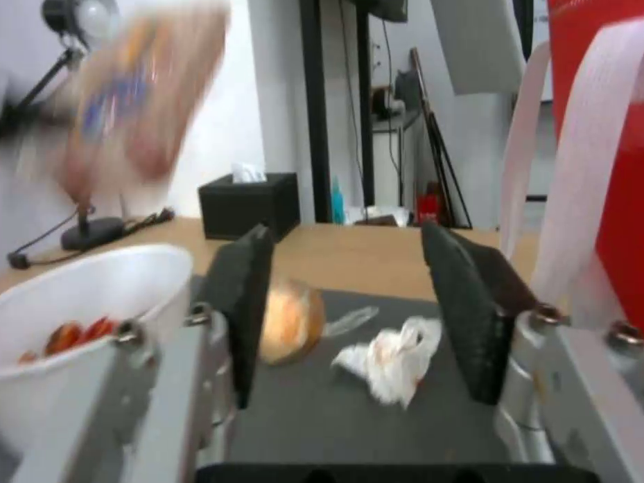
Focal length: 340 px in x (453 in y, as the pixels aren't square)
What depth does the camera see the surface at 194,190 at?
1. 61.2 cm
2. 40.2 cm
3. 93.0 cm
3
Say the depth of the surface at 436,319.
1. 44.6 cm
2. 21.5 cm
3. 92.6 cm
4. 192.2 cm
1
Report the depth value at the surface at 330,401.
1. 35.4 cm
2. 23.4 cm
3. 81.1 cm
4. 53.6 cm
1
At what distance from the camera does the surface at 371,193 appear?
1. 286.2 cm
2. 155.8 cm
2
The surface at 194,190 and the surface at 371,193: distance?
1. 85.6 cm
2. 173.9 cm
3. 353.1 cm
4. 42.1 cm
1
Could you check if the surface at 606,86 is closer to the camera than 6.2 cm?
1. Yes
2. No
2
